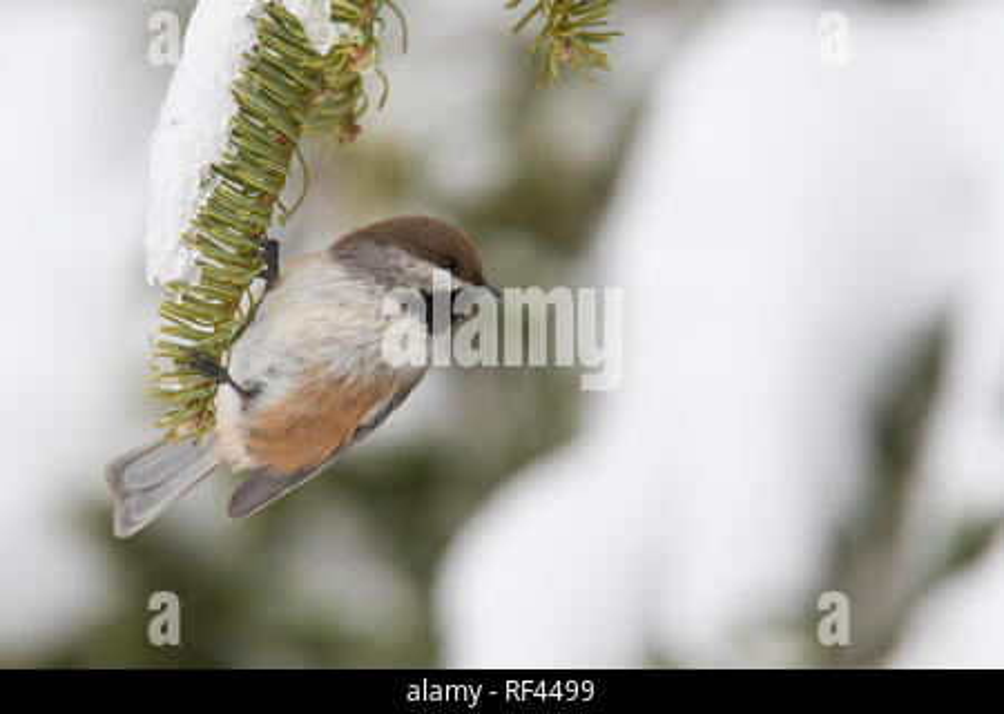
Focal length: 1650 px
how far away is the small songbird from the camera in this shot
Tell me briefly. The estimated depth of the small songbird from the camera is 37.7 centimeters.
